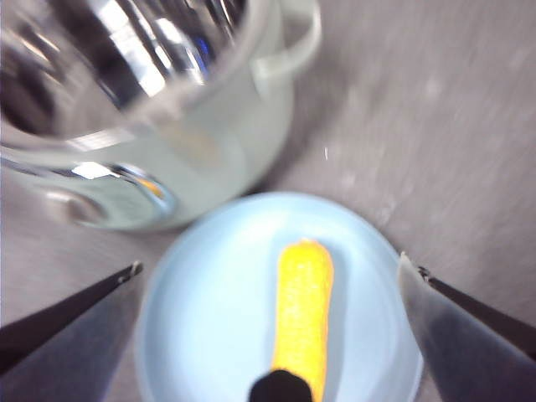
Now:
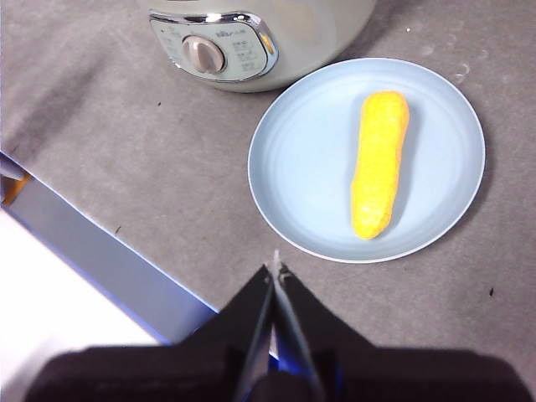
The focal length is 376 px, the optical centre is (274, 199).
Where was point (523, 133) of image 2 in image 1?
[461, 288]
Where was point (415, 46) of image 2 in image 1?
[335, 173]
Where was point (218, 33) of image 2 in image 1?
[88, 188]
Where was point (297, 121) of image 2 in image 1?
[204, 268]
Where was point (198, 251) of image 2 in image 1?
out of view
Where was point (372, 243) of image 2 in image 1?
out of view
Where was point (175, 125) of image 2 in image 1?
[51, 265]
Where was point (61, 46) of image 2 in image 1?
out of view
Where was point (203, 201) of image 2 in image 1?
hidden
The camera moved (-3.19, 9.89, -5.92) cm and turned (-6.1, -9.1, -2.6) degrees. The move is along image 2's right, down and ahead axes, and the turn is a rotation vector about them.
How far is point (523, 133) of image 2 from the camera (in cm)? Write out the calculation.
Same point in image 1: (461, 288)
Lens distortion: small
Without the rotation = (461, 288) rotated by (6.1, 9.1, 2.6) degrees = (534, 263)
Parallax in y = 263 - 133 = 130 px
Pixels from centre = 263 - 199 = 64 px
Depth = (focal length * move down - pixels from centre * move ahead) / parallax = (376 * 9.89 - 64 * (-5.92)) / 130 = (3718.64 - (-378.88)) / 130 = 4097.52 / 130 = 31.5 cm
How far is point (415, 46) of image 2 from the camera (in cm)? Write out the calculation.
Same point in image 1: (335, 173)
Lens distortion: small
Without the rotation = (335, 173) rotated by (6.1, 9.1, 2.6) degrees = (402, 135)
Parallax in y = 135 - 46 = 89 px
Pixels from centre = 135 - 199 = -64 px
Depth = (focal length * move down - pixels from centre * move ahead) / parallax = (376 * 9.89 - (-64) * (-5.92)) / 89 = (3718.64 - 378.88) / 89 = 3339.76 / 89 = 37.5 cm
